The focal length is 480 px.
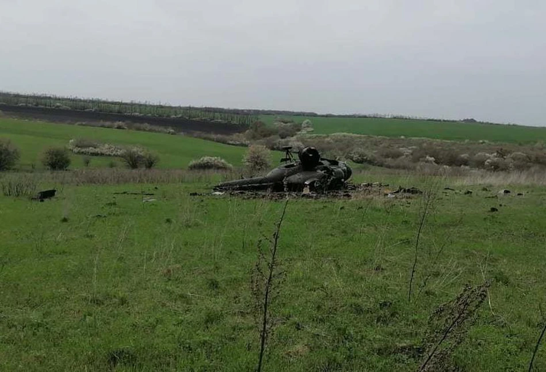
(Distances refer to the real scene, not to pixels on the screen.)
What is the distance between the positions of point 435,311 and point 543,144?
74.5m

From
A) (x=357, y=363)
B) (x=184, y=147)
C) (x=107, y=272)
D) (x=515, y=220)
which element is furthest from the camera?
(x=184, y=147)

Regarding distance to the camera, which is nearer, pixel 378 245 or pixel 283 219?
pixel 378 245

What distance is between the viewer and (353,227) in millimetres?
14109

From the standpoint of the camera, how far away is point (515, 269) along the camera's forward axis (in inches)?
391

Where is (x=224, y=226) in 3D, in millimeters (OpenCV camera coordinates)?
(-1467, 1214, 14453)

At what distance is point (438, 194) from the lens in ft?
68.6

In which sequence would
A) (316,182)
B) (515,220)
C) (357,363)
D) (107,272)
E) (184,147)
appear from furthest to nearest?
1. (184,147)
2. (316,182)
3. (515,220)
4. (107,272)
5. (357,363)

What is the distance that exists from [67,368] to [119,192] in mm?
20031

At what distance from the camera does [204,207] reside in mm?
18391

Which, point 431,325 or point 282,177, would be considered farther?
point 282,177

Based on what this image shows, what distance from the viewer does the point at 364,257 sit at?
35.1ft

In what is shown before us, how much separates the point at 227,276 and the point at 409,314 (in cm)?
354

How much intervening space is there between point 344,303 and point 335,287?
82 cm

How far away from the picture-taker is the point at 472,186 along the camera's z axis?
84.7ft

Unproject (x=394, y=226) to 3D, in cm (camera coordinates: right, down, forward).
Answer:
(365, 122, 1430)

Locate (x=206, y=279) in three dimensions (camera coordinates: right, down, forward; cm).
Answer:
(-126, 176, 900)

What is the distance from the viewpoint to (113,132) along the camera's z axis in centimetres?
7294

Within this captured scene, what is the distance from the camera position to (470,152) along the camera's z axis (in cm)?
5947

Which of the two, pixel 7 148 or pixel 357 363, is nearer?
pixel 357 363

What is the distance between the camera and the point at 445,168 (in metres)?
41.1

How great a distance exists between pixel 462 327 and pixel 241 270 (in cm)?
463

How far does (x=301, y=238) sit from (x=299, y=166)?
1014 centimetres
